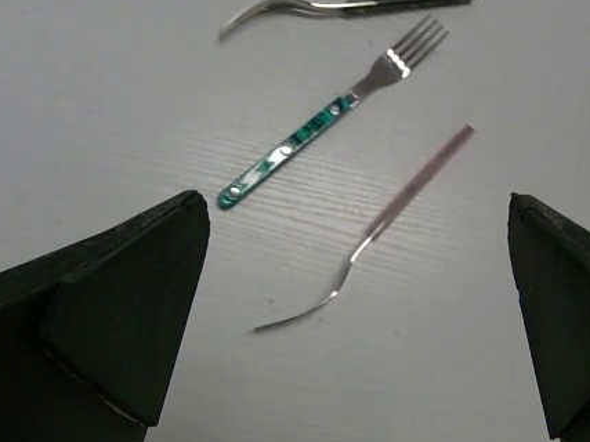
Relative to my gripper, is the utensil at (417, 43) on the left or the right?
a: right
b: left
a: right

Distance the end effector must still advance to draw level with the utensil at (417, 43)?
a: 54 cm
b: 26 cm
b: 26 cm

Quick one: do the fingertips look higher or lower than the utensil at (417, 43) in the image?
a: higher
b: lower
b: lower

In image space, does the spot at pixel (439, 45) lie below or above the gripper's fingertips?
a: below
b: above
b: above

